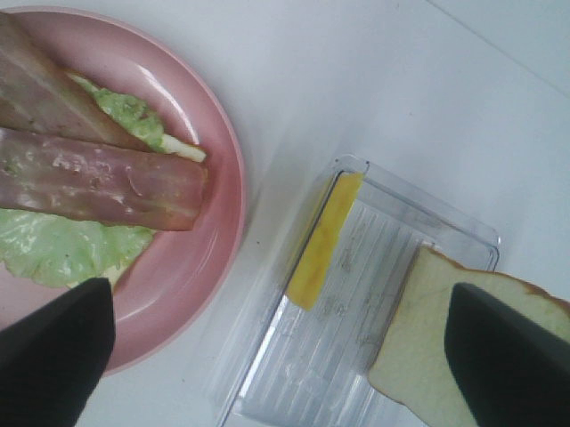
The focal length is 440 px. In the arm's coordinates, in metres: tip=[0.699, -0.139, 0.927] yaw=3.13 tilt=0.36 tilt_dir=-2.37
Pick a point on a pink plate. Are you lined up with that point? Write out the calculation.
Pink plate: at (175, 277)
Going straight down, the gripper lands at: (208, 216)
Offset right in the image: about -0.022 m
Offset up in the image: about -0.039 m
Image right, in the arm's axes = (cos(yaw), sin(yaw)) = (cos(3.13), sin(3.13)) = (-1.000, 0.012)
Image up, in the arm's axes = (-sin(yaw), cos(yaw)) = (-0.012, -1.000)
Move = offset right * image right + offset up * image up = -0.022 * (-1.000, 0.012) + (-0.039) * (-0.012, -1.000) = (0.022, 0.039) m
New position = tip + move = (0.699, -0.139) + (0.022, 0.039) = (0.721, -0.100) m
Length of the move = sqrt(0.022^2 + 0.039^2) = 0.045 m
Lined up (within 0.02 m)? 0.045 >= 0.02, so no
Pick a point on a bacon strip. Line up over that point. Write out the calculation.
Bacon strip: at (72, 178)
Going straight down, the gripper lands at: (208, 216)
Offset right in the image: about -0.075 m
Offset up in the image: about 0.026 m
Image right, in the arm's axes = (cos(yaw), sin(yaw)) = (cos(3.13), sin(3.13)) = (-1.000, 0.012)
Image up, in the arm's axes = (-sin(yaw), cos(yaw)) = (-0.012, -1.000)
Move = offset right * image right + offset up * image up = -0.075 * (-1.000, 0.012) + 0.026 * (-0.012, -1.000) = (0.075, -0.027) m
New position = tip + move = (0.699, -0.139) + (0.075, -0.027) = (0.774, -0.166) m
Length of the move = sqrt(0.075^2 + (-0.027)^2) = 0.080 m
Lined up before the move (within 0.02 m)? 0.080 >= 0.02, so no
